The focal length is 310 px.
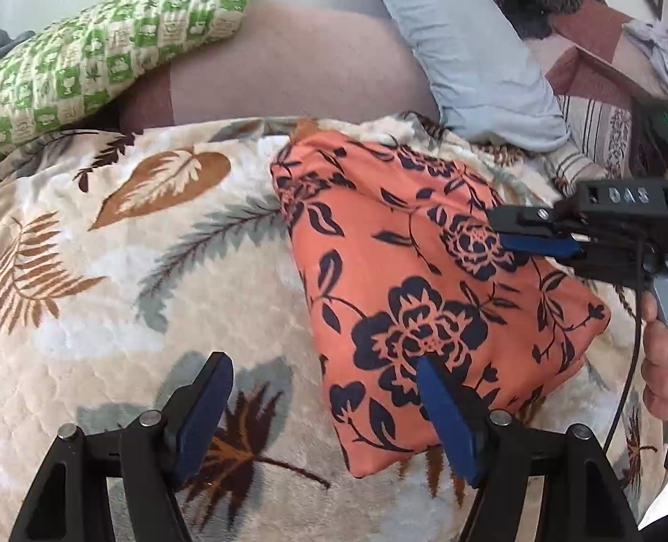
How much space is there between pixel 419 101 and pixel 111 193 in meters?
0.51

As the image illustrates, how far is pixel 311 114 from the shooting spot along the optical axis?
452mm

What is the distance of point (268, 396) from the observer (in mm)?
175

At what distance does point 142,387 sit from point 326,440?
0.12 m

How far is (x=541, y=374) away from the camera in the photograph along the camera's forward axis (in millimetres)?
159

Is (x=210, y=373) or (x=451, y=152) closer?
(x=210, y=373)

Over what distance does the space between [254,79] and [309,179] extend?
0.29 metres

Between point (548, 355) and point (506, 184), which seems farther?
point (506, 184)

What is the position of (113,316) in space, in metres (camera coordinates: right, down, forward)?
(-0.164, 0.034, 0.184)

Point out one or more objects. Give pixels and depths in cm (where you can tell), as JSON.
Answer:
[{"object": "green-and-cream checked pillow", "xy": [88, 56]}, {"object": "pale blue pillow", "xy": [464, 47], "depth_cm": 35.8}]

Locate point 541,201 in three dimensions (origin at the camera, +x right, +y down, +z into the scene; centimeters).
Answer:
(31.4, -10.5, 37.8)

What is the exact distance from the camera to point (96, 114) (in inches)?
12.11

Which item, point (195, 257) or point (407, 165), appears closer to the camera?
point (195, 257)

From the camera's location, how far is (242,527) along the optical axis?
116 mm

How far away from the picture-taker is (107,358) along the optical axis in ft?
0.53

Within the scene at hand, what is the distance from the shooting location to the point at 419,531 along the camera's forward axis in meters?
0.12

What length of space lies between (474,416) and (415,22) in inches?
22.54

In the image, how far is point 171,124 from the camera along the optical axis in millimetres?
382
